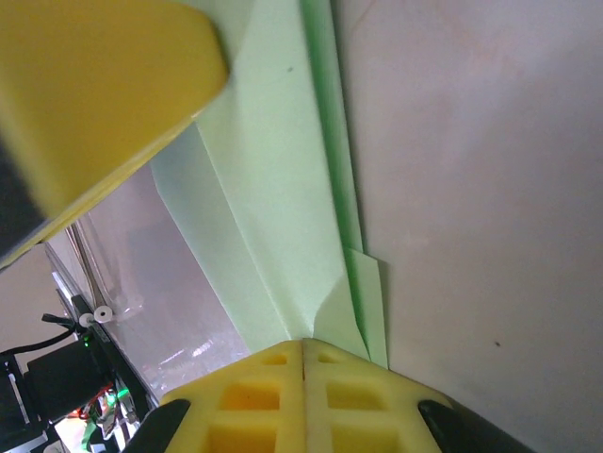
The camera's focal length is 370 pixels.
Operator: Looking at the image, how far left or right of the fingertips is the paper seen at x=283, y=189?
Robot: left 0.5 cm
Operator: I need the approach-axis distance from the fingertips to the paper seen at x=283, y=189.
Robot: 0.6 cm
Operator: Give the up/down error between the gripper's forward axis and the paper seen at x=283, y=189, measured in the wrist camera view.
A: down 4.3 cm
B: up 4.3 cm
Robot: B
